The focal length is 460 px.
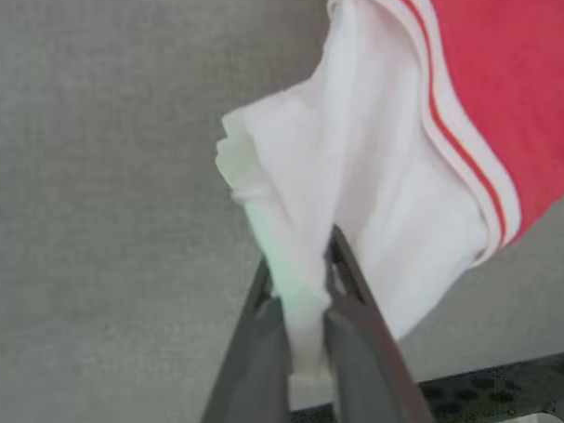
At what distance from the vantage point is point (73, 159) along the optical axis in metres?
0.18

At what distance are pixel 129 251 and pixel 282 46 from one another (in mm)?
101

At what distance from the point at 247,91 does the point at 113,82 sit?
0.164 ft

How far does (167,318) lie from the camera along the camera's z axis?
19.8 centimetres

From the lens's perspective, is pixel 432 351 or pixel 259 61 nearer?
pixel 259 61

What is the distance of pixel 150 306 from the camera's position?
196 mm

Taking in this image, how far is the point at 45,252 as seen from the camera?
0.19 meters

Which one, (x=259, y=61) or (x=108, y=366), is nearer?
(x=259, y=61)

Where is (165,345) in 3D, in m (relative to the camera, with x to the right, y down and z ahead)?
(-0.049, 0.056, 0.202)

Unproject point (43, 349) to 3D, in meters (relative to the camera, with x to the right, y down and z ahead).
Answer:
(-0.097, 0.056, 0.198)

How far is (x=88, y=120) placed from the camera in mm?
174

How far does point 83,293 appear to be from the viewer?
0.630 ft

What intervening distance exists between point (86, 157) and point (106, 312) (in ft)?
0.21

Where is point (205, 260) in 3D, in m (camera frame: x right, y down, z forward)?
(-0.031, 0.020, 0.192)

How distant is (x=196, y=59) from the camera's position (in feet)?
0.56

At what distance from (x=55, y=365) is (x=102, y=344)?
0.070ft

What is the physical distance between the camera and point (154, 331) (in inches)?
7.86

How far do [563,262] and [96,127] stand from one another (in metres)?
0.21

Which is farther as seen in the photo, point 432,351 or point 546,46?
point 432,351

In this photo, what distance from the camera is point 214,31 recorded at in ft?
0.56

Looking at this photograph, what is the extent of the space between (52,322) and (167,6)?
0.13 m
